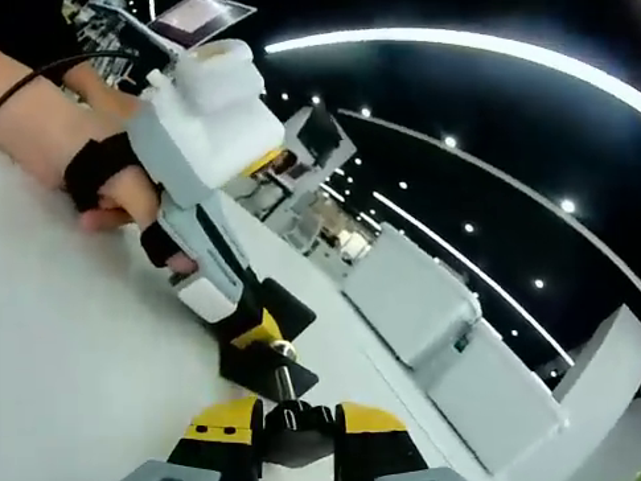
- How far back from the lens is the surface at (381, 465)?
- 2.3 inches
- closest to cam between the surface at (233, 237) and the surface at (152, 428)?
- the surface at (152, 428)
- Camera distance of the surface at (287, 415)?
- 3.7 inches
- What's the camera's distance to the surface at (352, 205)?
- 199.3 inches
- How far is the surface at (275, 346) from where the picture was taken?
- 5.9 inches
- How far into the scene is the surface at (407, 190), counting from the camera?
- 189.9 inches
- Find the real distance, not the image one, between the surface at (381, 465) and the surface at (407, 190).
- 201.1 inches
